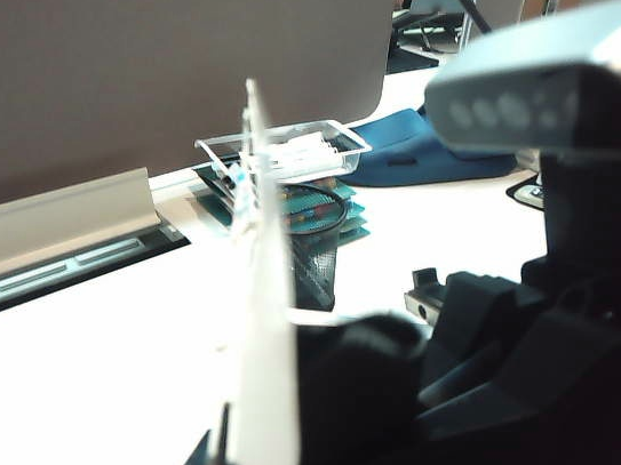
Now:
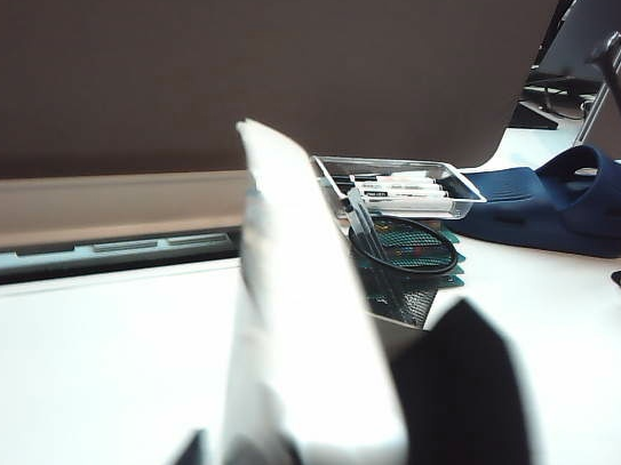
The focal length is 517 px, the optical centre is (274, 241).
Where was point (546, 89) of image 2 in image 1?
[422, 30]
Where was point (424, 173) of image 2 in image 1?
[315, 135]
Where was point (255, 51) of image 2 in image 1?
[111, 47]
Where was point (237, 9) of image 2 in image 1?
[79, 8]
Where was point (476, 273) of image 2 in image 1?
[377, 220]
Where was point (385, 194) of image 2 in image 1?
[277, 163]
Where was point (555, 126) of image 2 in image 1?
[436, 63]
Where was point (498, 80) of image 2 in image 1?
[364, 30]
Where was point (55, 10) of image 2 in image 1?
out of view
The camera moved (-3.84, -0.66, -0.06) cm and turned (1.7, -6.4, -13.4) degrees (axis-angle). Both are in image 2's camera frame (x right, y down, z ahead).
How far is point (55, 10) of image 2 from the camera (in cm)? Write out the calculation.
Same point in image 1: out of view, so can't triangulate
Estimated depth ≈ 47.0 cm
